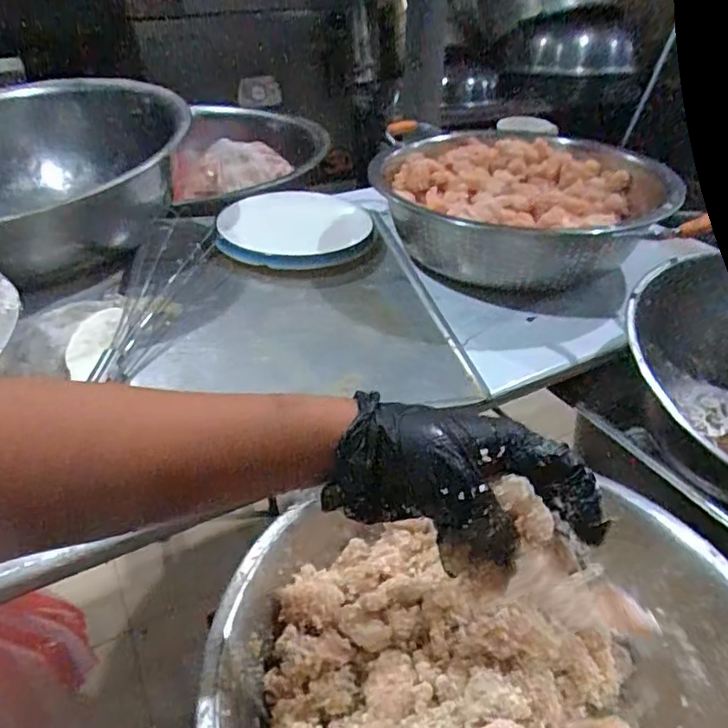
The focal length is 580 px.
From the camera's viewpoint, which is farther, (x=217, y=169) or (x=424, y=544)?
(x=217, y=169)

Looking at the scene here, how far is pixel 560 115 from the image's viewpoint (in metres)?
2.472

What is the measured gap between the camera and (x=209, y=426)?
27.8 centimetres

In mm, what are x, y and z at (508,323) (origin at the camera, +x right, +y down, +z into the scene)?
(155, -43, 624)

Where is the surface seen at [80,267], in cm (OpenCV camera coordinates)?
(-32.3, -11.0, 66.5)

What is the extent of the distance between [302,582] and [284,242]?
499 mm

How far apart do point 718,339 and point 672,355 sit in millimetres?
59

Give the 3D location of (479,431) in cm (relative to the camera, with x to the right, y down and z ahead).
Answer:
(6.0, 3.5, 30.2)

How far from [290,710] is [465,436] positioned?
0.731ft

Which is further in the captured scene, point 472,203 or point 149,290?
point 472,203

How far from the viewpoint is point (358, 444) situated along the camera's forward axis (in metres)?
0.278

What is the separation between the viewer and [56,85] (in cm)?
82.6

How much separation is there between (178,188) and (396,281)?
1.931 feet

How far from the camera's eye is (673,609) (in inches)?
16.71

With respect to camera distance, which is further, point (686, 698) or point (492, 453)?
point (686, 698)

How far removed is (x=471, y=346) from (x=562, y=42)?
2115 millimetres

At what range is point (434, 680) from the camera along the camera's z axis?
0.364 meters

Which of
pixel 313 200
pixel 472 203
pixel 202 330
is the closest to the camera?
pixel 202 330

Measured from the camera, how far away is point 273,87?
1805 mm

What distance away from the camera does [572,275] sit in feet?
2.045

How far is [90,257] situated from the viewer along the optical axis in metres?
0.665

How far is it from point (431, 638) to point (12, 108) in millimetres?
885

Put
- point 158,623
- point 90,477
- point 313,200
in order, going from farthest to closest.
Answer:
1. point 158,623
2. point 313,200
3. point 90,477
